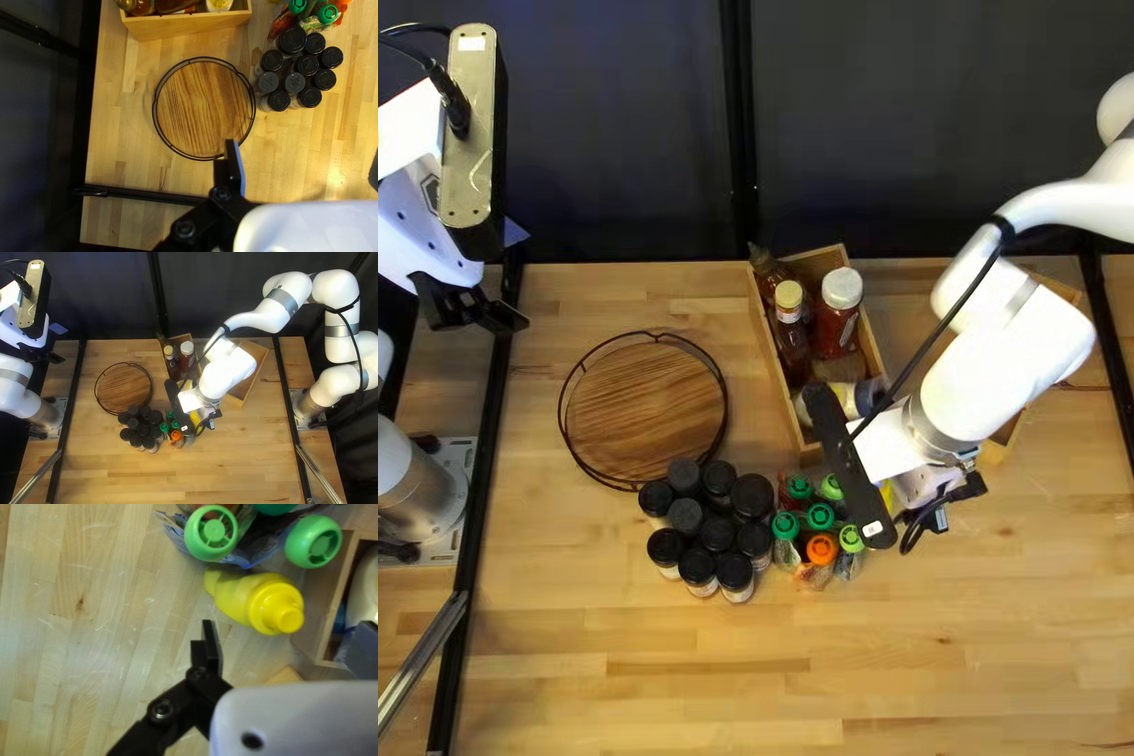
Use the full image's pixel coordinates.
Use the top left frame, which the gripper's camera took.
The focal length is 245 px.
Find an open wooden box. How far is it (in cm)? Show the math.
Position in the image: (187, 28)
Edges: (126, 27), (250, 15)
Apparent size = √((250 - 126)² + (27 - 15)²) = 125 px
Real size ≈ 27.1 cm
Distance = focal length × real size / apparent size = 245 × 27.1 / 125 = 53.1 cm
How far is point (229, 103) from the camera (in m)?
0.58
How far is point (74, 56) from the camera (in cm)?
76.4
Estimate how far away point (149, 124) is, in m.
0.62
